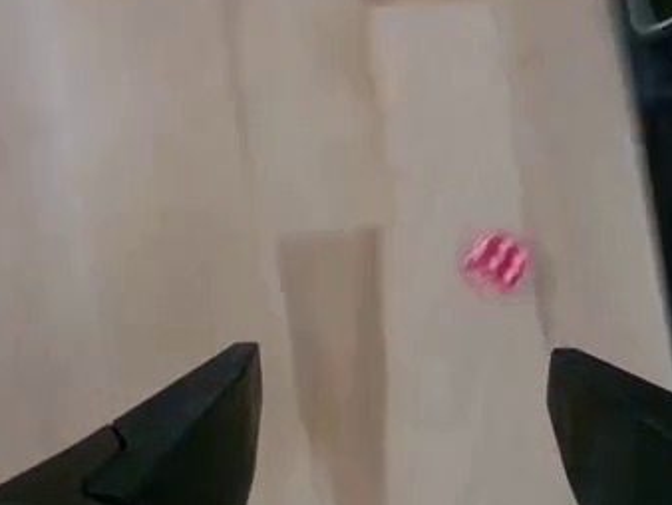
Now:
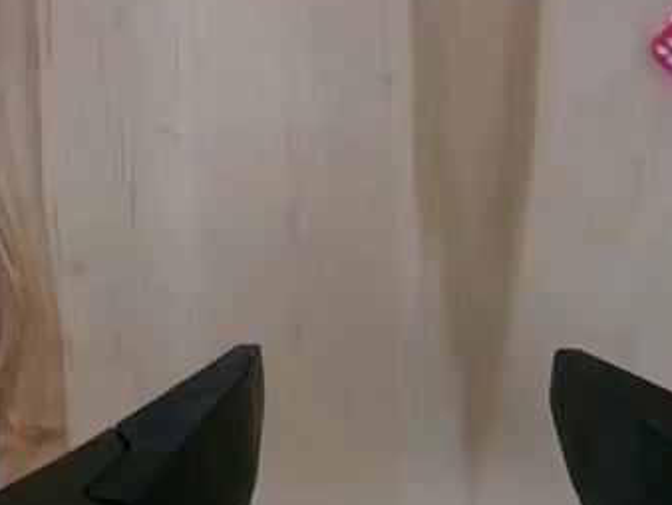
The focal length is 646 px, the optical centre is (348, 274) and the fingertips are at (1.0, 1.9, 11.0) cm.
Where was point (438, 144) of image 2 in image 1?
[314, 366]
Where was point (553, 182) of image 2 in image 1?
[405, 382]
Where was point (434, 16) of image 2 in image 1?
[299, 263]
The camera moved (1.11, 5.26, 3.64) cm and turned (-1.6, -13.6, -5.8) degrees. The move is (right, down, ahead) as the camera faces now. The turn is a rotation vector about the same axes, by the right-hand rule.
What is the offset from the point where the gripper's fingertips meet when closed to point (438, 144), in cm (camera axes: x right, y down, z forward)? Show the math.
In image 1: (314, 366)
Lens distortion: small
With the camera's turn undone = (314, 366) rotated by (1.6, 13.6, 5.8) degrees = (460, 353)
Disparity in y = 353 - 144 = 209 px
Pixels from centre = 353 - 274 = 79 px
Depth = (focal length * move down - pixels from centre * move ahead) / disparity = (646 * 5.26 - 79 * 3.64) / 209 = (3397.96 - 287.56) / 209 = 3110.4 / 209 = 14.9 cm
Right of the camera = (x - centre x) * depth / focal length = (438 - 348) * 14.9 / 646 = 2.1 cm
Down from the camera = (y - centre y) * depth / focal length = (144 - 274) * 14.9 / 646 = -3.0 cm
Offset = (right, down, depth) - fingertips = (2.1, -3.0, 14.9) - (1.0, 1.9, 11.0) = (1.1, -4.9, 3.9) cm
If I closed now, would that point be between the fingertips? no
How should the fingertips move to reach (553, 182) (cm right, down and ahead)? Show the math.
In image 1: (405, 382)
Lens distortion: small
With the camera's turn undone = (405, 382) rotated by (1.6, 13.6, 5.8) degrees = (554, 382)
Disparity in y = 382 - 182 = 200 px
Pixels from centre = 382 - 274 = 108 px
Depth = (focal length * move down - pixels from centre * move ahead) / disparity = (646 * 5.26 - 108 * 3.64) / 200 = (3397.96 - 393.12) / 200 = 3004.84 / 200 = 15.0 cm
Right of the camera = (x - centre x) * depth / focal length = (553 - 348) * 15.0 / 646 = 4.8 cm
Down from the camera = (y - centre y) * depth / focal length = (182 - 274) * 15.0 / 646 = -2.1 cm
Offset = (right, down, depth) - fingertips = (4.8, -2.1, 15.0) - (1.0, 1.9, 11.0) = (3.8, -4.0, 4.0) cm
If I closed now, would that point be between the fingertips? no
